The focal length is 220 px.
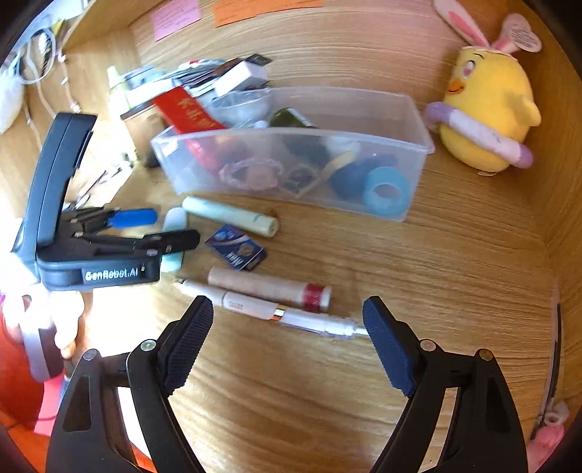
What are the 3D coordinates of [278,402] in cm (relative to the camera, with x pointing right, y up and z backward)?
(-0.4, -8.9, -10.1)

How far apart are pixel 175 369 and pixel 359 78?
1.370 feet

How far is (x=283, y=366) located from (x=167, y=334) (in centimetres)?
7.0

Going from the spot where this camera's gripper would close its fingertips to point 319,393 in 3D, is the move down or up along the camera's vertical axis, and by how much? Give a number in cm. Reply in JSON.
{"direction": "down", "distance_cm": 4.7}

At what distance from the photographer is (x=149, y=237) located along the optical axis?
0.444ft

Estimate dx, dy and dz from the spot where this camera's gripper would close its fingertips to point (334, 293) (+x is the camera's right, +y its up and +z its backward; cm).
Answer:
(3.0, 0.3, -1.3)

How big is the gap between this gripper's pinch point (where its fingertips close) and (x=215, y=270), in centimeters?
5.7

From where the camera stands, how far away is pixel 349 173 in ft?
0.51

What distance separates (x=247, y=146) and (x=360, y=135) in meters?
0.09

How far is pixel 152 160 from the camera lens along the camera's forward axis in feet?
1.00

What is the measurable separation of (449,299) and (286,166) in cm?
15.9

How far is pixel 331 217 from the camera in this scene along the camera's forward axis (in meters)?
0.19

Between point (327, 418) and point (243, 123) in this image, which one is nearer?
point (327, 418)

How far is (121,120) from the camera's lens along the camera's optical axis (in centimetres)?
24.4

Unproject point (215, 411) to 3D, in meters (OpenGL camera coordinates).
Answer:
(-0.042, -0.100, -0.099)

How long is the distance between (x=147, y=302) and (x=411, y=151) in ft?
0.74

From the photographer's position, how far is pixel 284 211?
0.654ft

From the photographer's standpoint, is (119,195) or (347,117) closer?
(347,117)

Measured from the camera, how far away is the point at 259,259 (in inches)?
6.47

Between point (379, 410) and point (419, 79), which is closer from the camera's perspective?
point (379, 410)

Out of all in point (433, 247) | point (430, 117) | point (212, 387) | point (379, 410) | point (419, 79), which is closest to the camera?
point (379, 410)

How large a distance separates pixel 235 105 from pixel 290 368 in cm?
34.7

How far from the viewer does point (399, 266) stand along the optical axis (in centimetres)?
14.6

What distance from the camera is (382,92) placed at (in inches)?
8.26

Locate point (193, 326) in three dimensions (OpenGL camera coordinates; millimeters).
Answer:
(-40, -36, -85)

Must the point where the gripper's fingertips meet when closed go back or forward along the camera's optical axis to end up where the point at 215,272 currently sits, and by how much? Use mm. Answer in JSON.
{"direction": "forward", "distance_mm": 20}

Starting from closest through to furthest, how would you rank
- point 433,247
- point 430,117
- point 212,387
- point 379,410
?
point 379,410 → point 212,387 → point 433,247 → point 430,117
